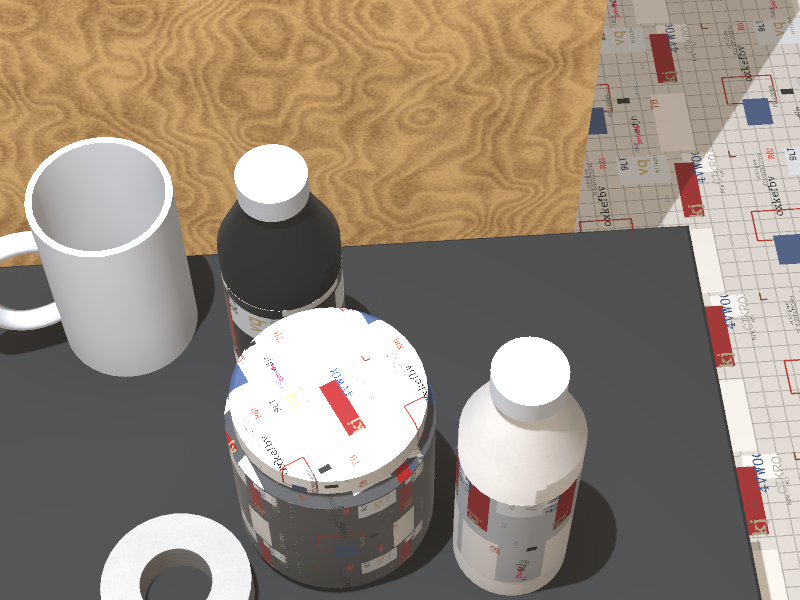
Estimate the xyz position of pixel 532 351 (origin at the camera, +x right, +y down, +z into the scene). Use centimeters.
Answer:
(5.0, 2.0, 64.0)

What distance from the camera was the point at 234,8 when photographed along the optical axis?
1.11 metres

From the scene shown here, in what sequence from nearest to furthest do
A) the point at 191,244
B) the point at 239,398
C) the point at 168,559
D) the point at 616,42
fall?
the point at 239,398 → the point at 168,559 → the point at 191,244 → the point at 616,42

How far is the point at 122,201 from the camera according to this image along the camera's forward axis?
0.80 metres

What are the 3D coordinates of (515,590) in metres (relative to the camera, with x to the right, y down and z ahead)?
(0.051, 0.129, 0.750)

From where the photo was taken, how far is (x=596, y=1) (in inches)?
44.48

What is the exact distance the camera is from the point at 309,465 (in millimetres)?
669

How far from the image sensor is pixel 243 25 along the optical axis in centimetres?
112.6

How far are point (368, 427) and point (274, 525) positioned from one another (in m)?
0.07

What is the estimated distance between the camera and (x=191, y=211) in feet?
4.27

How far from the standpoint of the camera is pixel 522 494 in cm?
66.7

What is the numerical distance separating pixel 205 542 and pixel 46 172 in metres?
0.18

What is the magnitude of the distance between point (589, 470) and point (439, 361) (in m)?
0.09

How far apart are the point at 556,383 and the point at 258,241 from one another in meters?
0.15

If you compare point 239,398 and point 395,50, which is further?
point 395,50

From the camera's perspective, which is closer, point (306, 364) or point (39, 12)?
point (306, 364)

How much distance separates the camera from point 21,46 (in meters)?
1.13
